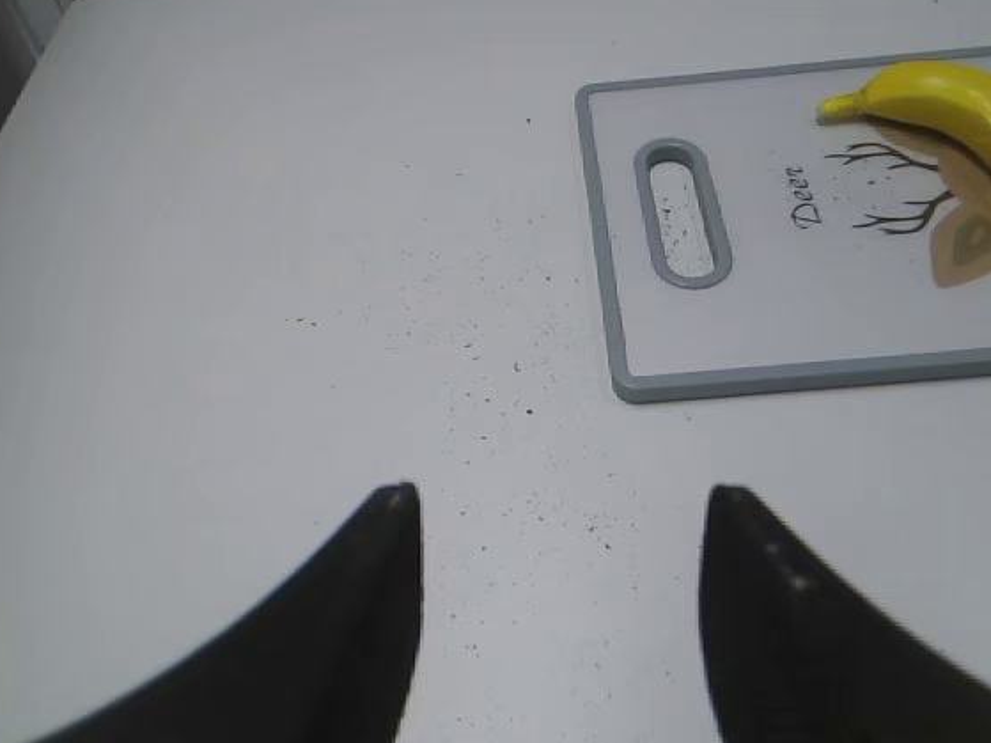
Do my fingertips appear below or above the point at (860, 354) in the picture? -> below
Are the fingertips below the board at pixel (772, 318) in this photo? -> yes
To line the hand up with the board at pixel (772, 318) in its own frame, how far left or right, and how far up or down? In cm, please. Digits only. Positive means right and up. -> 10.0, -6.7
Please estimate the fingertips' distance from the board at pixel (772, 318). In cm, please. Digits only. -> 30.1
